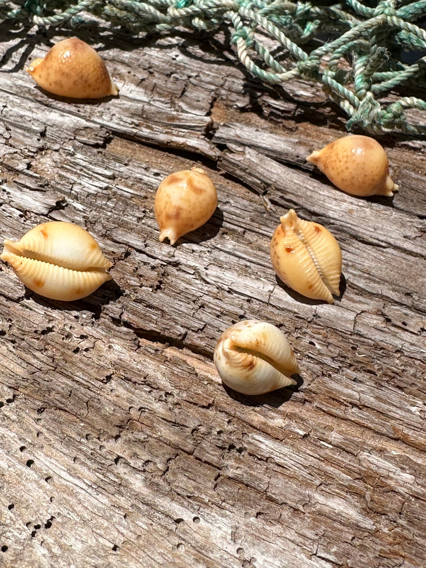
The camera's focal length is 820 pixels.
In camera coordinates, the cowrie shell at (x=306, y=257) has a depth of fifteen centimetres.
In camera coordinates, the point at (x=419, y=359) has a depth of fifteen centimetres.
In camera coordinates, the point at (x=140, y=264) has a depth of sixteen centimetres.
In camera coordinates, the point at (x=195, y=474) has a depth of fourteen centimetres.
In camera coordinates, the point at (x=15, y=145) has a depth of seventeen centimetres.
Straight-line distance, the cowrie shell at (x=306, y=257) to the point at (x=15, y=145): seven centimetres.
